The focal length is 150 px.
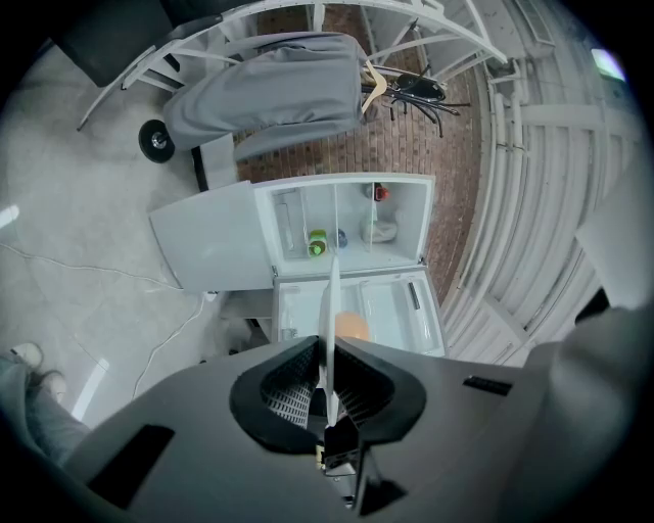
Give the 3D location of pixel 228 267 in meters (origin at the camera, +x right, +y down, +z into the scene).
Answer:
(-0.471, 0.025, 0.677)

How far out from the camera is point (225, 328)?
43.83 inches

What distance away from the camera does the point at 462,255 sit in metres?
1.457

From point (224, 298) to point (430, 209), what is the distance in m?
1.563

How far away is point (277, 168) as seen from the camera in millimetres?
977

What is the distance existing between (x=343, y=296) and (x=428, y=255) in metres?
1.226

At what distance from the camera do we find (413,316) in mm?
614

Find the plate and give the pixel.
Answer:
(332, 290)

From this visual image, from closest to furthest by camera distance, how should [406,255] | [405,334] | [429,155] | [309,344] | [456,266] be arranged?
[309,344] < [405,334] < [406,255] < [429,155] < [456,266]

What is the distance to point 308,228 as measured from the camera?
3.655ft

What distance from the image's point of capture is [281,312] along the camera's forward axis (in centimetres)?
63.4

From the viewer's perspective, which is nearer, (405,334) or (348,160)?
(405,334)

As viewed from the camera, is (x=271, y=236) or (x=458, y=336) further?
(x=458, y=336)

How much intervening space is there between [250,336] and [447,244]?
2286 mm

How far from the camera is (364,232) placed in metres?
1.033

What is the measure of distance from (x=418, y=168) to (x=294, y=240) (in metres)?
1.141

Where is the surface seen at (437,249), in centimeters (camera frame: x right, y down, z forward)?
(115.4, -12.6, 137.6)

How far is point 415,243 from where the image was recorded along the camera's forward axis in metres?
0.775

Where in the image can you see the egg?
(354,328)
